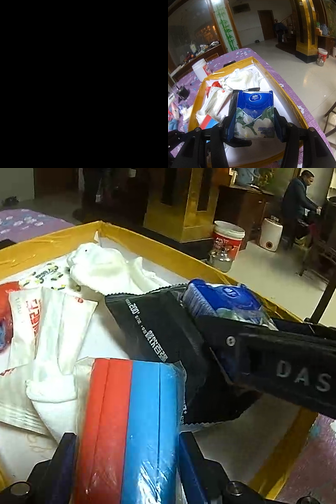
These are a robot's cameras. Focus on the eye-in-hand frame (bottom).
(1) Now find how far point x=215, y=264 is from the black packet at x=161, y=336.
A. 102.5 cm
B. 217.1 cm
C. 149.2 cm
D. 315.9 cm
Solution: B
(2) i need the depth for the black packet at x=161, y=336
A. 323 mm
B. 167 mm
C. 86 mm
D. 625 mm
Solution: B
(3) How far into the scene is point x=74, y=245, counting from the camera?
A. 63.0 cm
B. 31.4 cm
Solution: B
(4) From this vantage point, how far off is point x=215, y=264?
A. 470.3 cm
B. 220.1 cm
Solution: B
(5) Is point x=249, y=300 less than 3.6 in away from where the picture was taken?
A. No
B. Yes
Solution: A
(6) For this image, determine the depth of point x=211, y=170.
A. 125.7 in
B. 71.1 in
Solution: B
